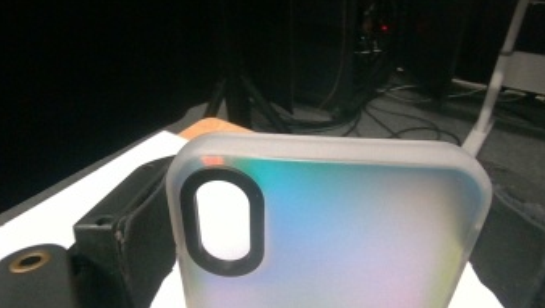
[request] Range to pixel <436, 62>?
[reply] about 1.58 meters
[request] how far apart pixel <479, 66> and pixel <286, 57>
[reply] about 1.05 meters
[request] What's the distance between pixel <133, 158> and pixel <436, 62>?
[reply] about 1.49 meters
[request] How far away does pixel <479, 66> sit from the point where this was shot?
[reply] about 1.76 meters
